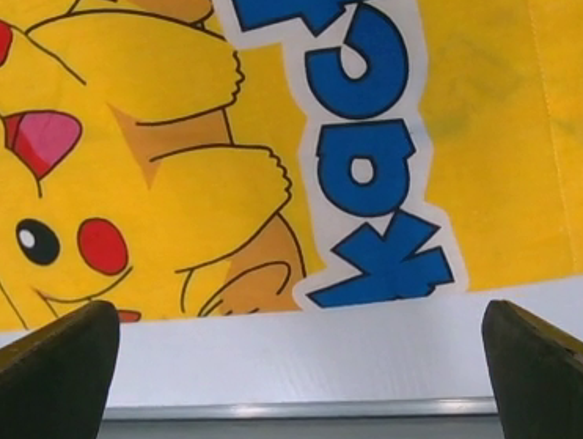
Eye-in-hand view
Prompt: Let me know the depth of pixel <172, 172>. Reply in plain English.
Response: From the viewpoint of this photo, pixel <172, 172> is 12.1 inches away.

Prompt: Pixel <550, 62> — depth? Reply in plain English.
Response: Pixel <550, 62> sits 9.1 inches from the camera.

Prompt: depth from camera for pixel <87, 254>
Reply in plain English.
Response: From where the picture was taken, pixel <87, 254> is about 13.8 inches away.

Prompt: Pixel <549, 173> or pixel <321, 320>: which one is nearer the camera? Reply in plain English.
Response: Between pixel <321, 320> and pixel <549, 173>, the nearer to the camera turns out to be pixel <549, 173>.

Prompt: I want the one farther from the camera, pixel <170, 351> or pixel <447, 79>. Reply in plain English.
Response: Comparing pixel <170, 351> with pixel <447, 79>, the object at greater depth is pixel <170, 351>.

